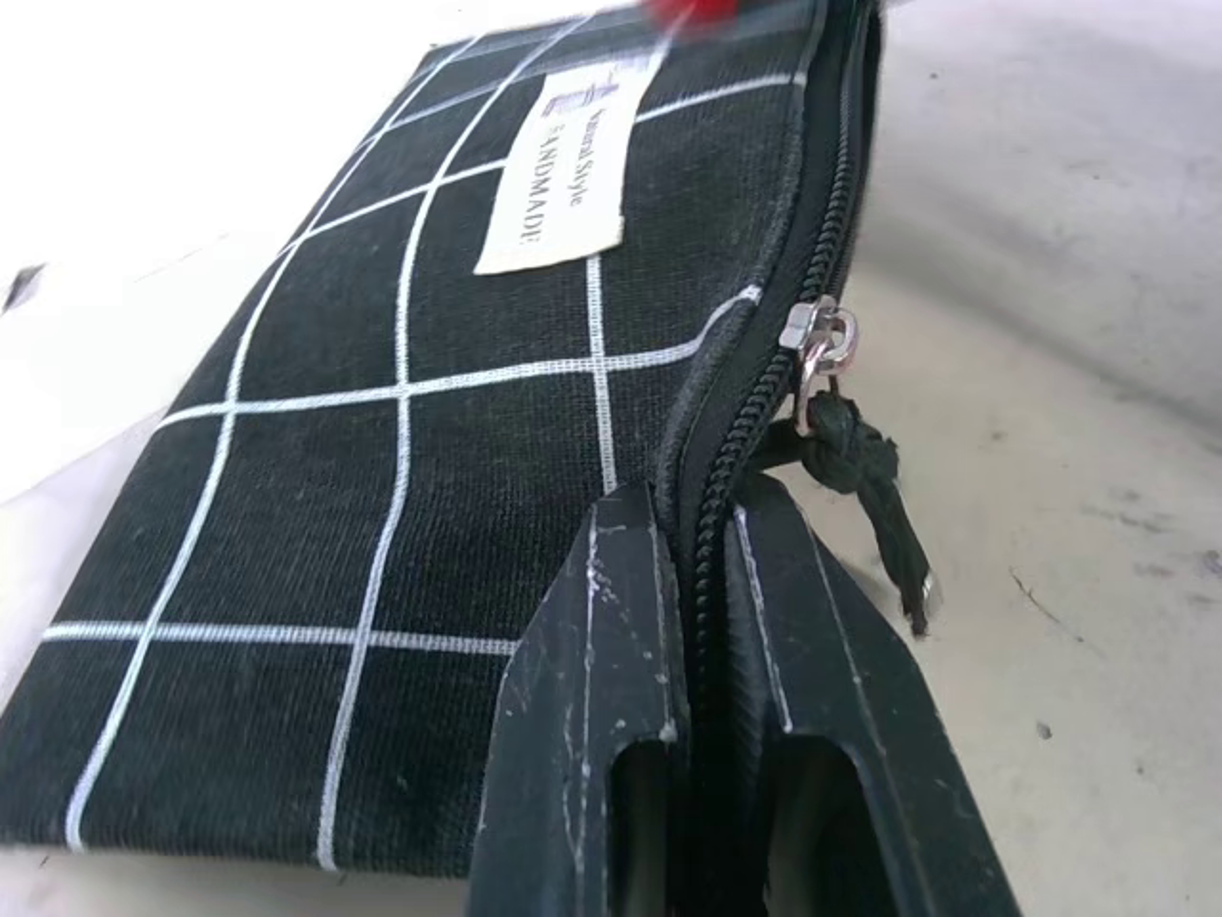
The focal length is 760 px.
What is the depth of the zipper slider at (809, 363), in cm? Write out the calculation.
True span ≈ 1.4 cm
Edge pixels: (794, 404), (834, 301)
Span in the image = √((834 - 794)² + (404 - 301)²) = 110 px
Depth = focal length × true span / span in the image = 760 × 1.4 / 110 = 9.7 cm
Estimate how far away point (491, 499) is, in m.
0.113
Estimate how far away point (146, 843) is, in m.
0.106
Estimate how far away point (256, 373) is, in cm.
14.7
